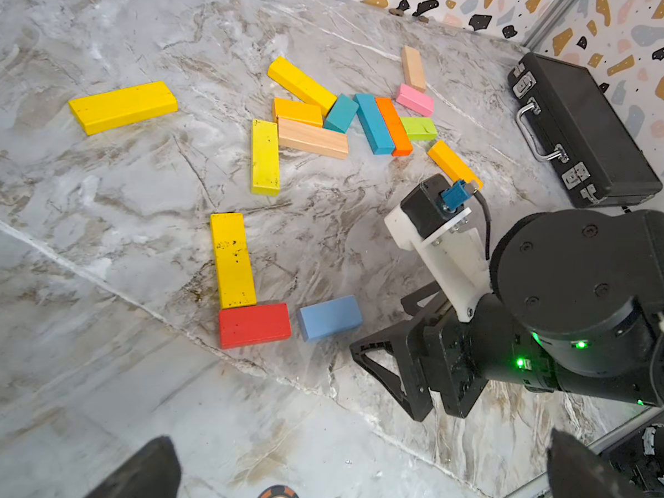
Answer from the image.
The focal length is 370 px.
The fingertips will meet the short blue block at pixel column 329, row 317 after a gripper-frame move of 30 mm left, 135 mm down and 229 mm forward.
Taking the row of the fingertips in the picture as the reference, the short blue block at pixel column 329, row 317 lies above it.
